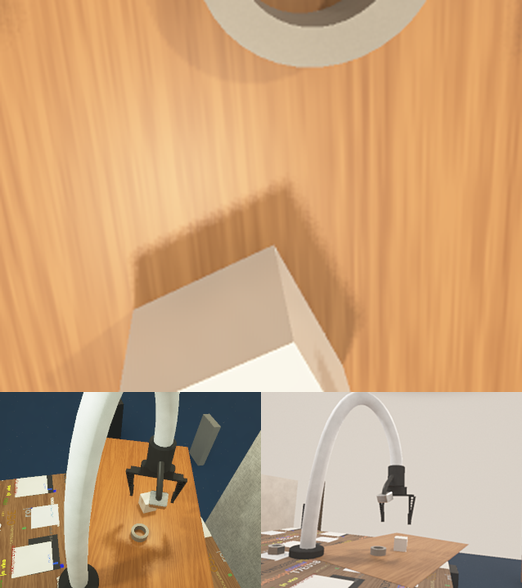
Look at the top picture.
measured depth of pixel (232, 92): 0.16m
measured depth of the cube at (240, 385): 0.14m
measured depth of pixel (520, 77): 0.17m
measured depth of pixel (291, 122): 0.17m
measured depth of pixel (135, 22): 0.15m
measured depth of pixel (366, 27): 0.14m
